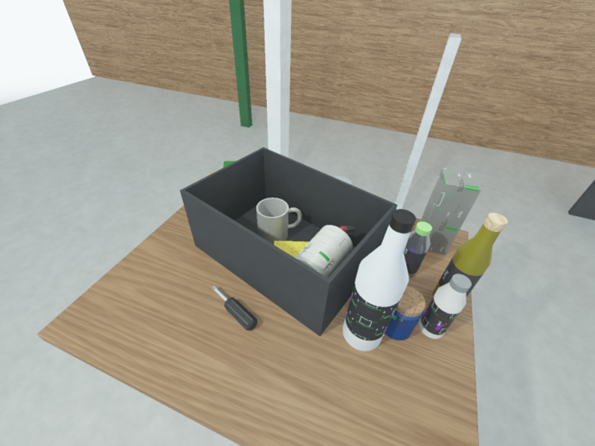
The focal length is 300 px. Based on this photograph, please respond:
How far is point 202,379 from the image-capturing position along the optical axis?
1.666 feet

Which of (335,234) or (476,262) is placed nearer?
(476,262)

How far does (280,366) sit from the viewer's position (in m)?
0.528

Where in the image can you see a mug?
(274, 224)

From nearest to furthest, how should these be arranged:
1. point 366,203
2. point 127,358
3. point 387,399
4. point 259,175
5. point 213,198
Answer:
point 387,399
point 127,358
point 366,203
point 213,198
point 259,175

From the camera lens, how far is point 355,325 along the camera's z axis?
0.519 metres

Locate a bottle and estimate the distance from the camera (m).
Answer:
(445,307), 0.516 m

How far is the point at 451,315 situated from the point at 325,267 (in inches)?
9.37

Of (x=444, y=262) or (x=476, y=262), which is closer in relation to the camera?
(x=476, y=262)

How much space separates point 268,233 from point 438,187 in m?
0.410

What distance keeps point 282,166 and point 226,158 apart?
2190 mm

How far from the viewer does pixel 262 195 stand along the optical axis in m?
0.863

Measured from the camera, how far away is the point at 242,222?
2.646 feet

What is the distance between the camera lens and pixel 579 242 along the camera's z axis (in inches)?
83.17

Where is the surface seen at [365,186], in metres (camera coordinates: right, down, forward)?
(0.585, -0.310, 2.539)

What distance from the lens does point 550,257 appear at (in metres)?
1.992

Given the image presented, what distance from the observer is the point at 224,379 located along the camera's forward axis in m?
0.509

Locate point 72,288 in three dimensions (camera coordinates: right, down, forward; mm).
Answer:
(-1276, 369, 1676)

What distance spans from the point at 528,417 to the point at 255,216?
147.5cm
